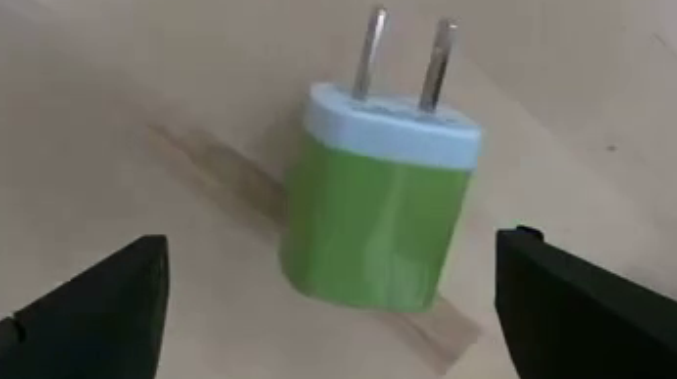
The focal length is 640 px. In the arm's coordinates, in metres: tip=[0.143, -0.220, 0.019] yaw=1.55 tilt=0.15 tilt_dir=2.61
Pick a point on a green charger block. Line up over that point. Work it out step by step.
Green charger block: at (378, 211)
Going straight down, the gripper lands at: (339, 246)
Gap right in the picture ~ 0.007 m
Gap up in the picture ~ 0.007 m
Picture right, in the arm's axes = (cos(yaw), sin(yaw)) = (cos(1.55), sin(1.55)) = (0.021, 1.000)
Picture up, in the arm's axes = (-sin(yaw), cos(yaw)) = (-1.000, 0.021)
Move = gap right * picture right + gap up * picture up = 0.007 * (0.021, 1.000) + 0.007 * (-1.000, 0.021) = (-0.007, 0.007) m
Goal = tip + move = (0.143, -0.220) + (-0.007, 0.007) = (0.136, -0.213) m
Distance to move = sqrt((-0.007)**2 + 0.007**2) = 0.010 m
Already lined up (within 0.02 m)? 0.010 < 0.02, so yes
